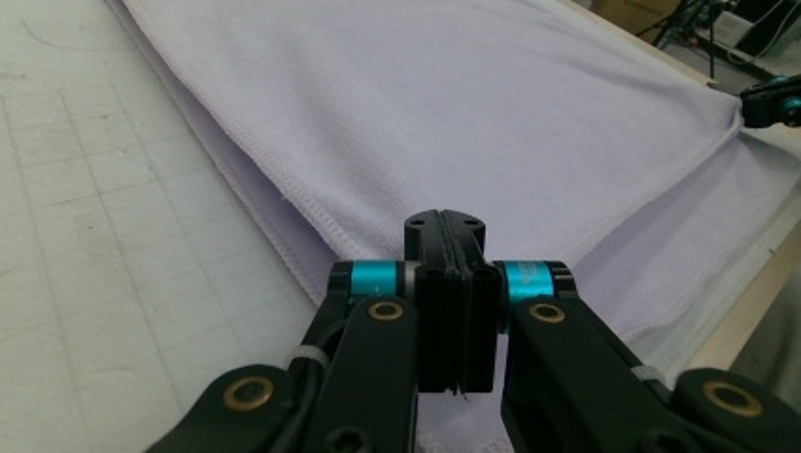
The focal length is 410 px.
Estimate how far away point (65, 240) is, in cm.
13.5
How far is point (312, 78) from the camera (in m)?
0.22
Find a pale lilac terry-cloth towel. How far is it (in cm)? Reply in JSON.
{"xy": [405, 108], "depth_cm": 22.4}
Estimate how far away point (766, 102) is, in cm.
28.6
